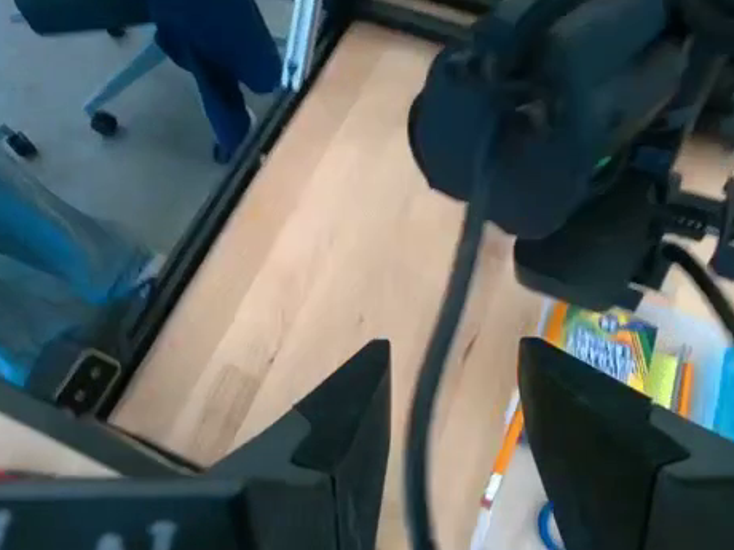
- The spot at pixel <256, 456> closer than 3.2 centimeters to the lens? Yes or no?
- no
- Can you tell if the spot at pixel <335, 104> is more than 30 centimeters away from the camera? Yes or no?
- yes
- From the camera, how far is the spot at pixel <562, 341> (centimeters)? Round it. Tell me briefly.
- Along the camera's viewing axis, the spot at pixel <562, 341> is 36 centimeters out.
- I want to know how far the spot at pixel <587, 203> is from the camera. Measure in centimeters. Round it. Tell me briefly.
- The spot at pixel <587, 203> has a depth from the camera of 21 centimeters.
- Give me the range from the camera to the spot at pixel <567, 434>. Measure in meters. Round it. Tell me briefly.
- The camera is separated from the spot at pixel <567, 434> by 0.08 meters.
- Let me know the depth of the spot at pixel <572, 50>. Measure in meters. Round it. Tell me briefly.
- From the viewpoint of this photo, the spot at pixel <572, 50> is 0.12 meters away.
